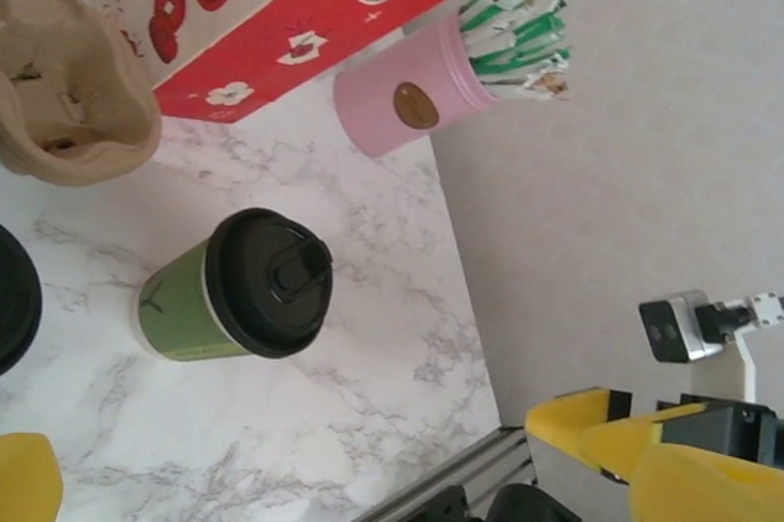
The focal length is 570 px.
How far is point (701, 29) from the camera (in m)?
0.659
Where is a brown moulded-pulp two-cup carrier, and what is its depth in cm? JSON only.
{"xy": [47, 69], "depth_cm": 35.7}
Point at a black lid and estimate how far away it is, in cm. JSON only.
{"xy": [269, 266], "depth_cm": 31.8}
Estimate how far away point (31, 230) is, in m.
0.344
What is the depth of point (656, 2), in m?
0.686
